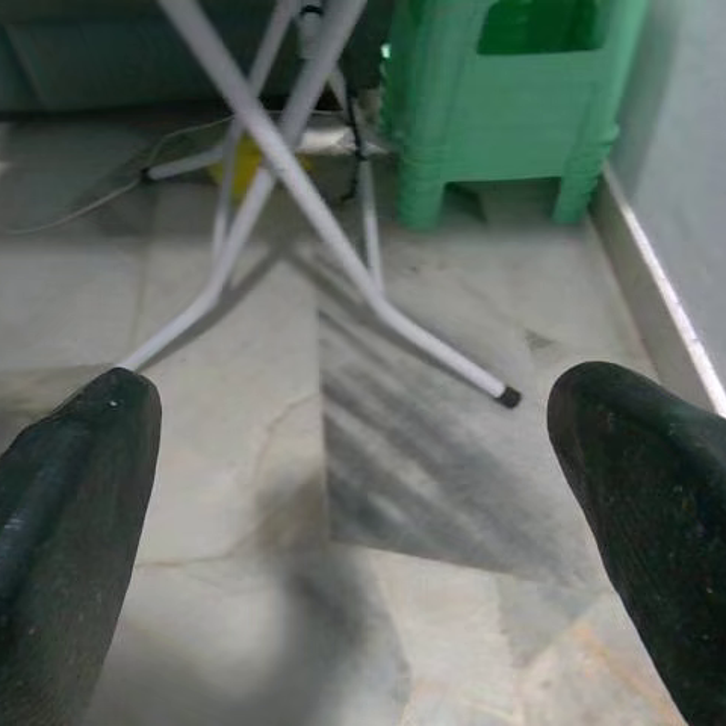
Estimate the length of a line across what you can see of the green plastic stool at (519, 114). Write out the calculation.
True span ≈ 41.6 cm
Edges: (381, 114), (616, 114)
Apparent span = 616 - 381 = 235 px
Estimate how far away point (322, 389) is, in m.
0.904
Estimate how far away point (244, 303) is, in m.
1.007
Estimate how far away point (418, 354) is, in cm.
93.5
